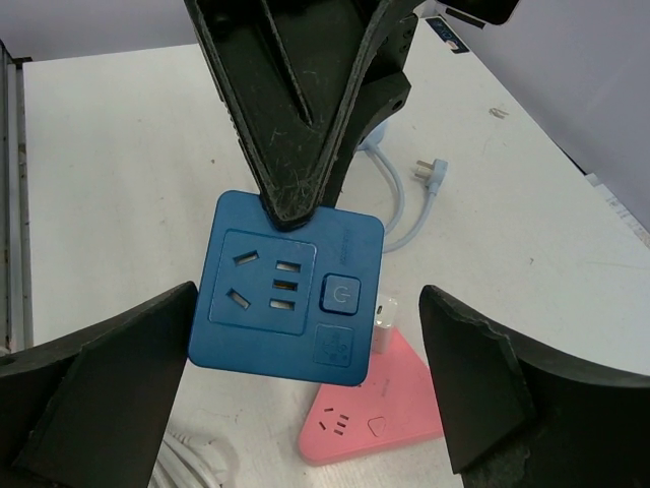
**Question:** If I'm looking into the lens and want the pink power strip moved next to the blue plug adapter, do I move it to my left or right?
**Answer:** Right.

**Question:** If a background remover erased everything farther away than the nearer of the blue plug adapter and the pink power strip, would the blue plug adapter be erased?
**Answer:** No.

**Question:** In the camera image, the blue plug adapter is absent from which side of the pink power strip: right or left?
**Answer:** Right.

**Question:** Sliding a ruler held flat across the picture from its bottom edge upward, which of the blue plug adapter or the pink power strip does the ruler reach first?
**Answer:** The pink power strip.

